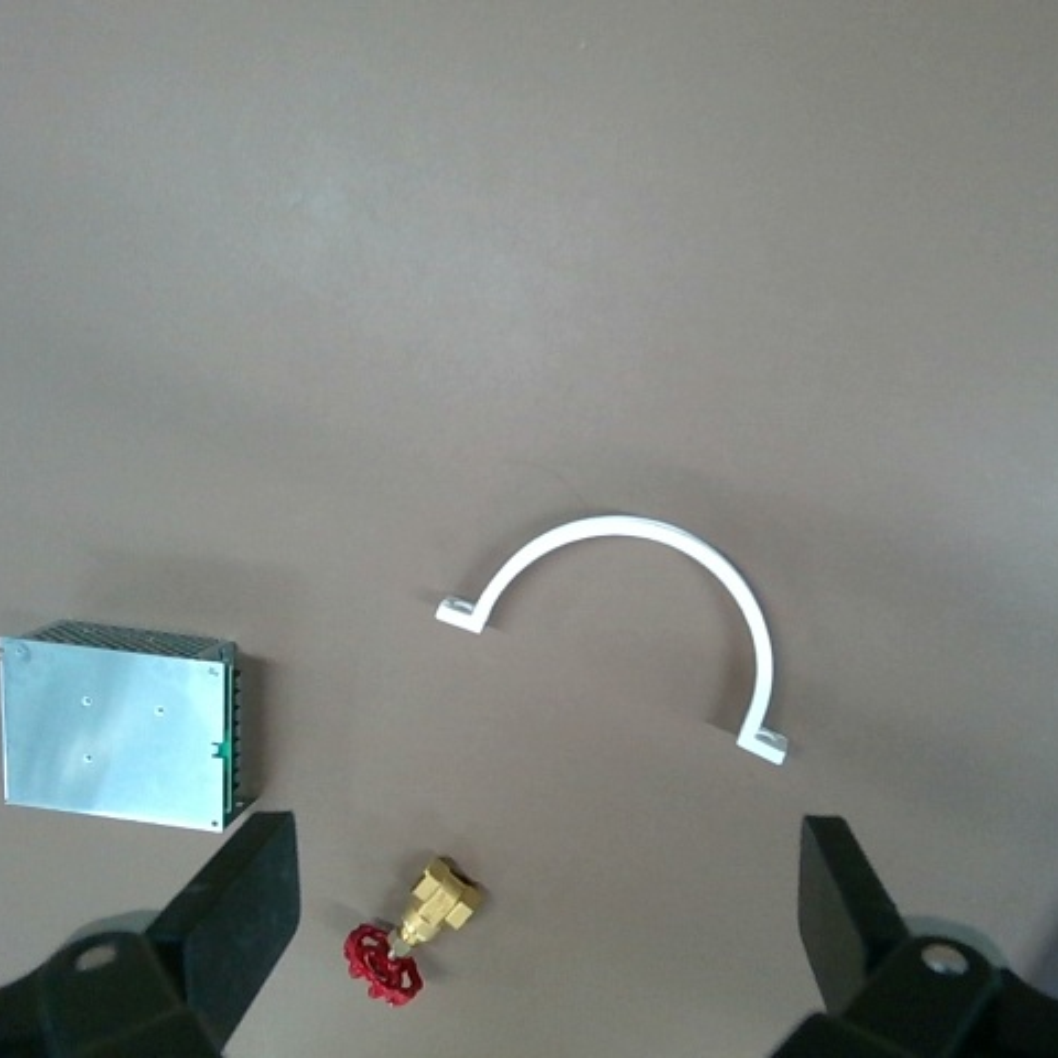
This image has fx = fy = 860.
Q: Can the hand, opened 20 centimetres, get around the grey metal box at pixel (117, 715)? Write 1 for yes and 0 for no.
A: 1
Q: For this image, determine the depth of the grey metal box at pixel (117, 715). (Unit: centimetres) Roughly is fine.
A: Estimated at 46 centimetres.
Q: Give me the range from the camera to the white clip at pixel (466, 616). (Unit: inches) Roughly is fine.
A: Its depth is about 18 inches.
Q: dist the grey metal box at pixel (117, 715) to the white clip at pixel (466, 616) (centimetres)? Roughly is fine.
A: Somewhere around 20 centimetres.
